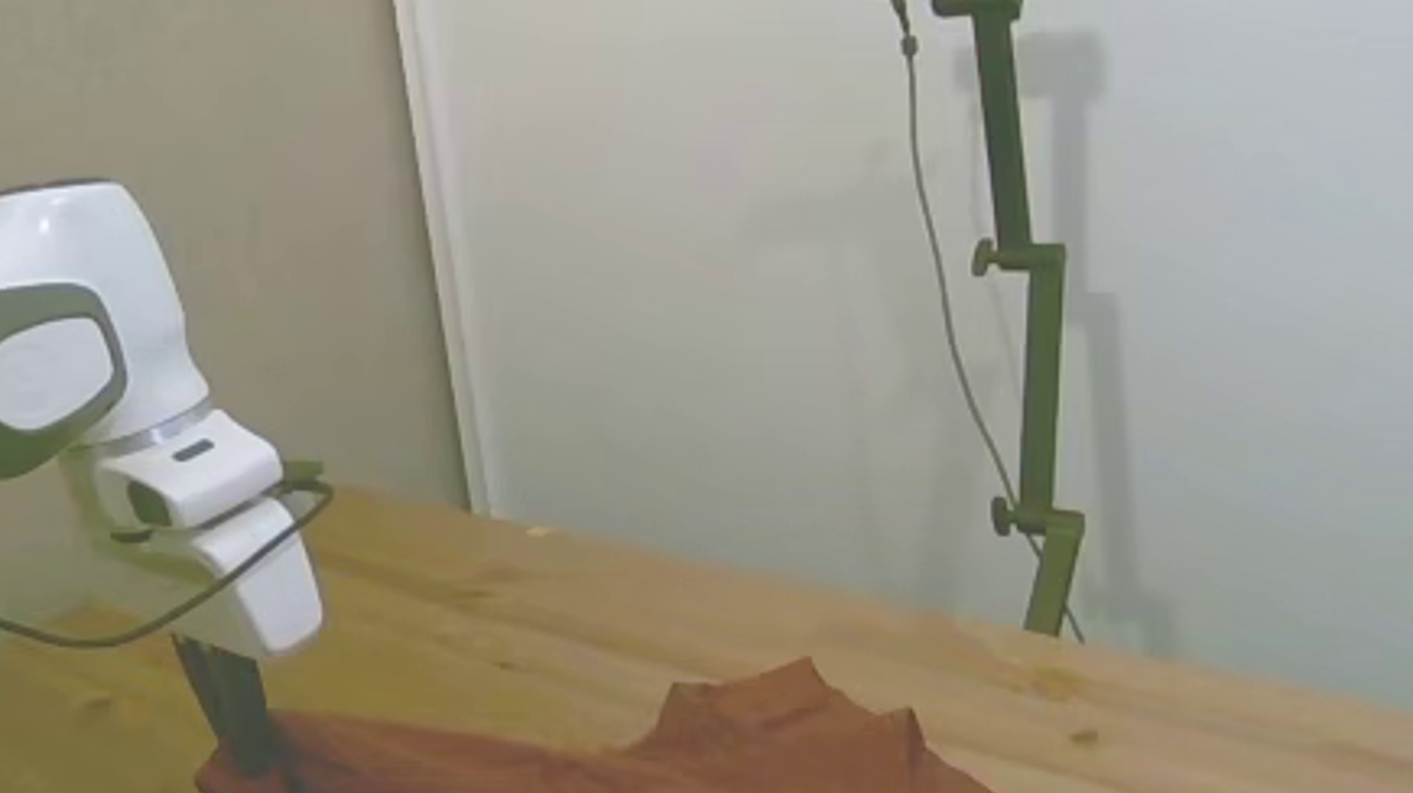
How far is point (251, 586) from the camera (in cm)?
63.2
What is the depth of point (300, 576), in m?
0.650
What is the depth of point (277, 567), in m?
0.642
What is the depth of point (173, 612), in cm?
70.2
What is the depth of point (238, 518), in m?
0.641
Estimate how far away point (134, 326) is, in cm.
64.5
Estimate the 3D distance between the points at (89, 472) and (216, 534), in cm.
8.0
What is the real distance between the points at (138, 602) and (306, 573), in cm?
14.1
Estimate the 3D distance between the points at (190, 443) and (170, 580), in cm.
8.3
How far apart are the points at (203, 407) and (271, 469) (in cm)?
5.8
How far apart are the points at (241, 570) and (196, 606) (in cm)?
6.6
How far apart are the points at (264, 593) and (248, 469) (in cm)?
6.2
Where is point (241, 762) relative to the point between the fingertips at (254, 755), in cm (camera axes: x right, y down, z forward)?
-0.5, -0.1, -1.4
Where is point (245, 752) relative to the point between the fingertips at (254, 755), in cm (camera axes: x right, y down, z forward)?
-0.2, -0.7, -1.5
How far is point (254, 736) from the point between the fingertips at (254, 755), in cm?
2.0
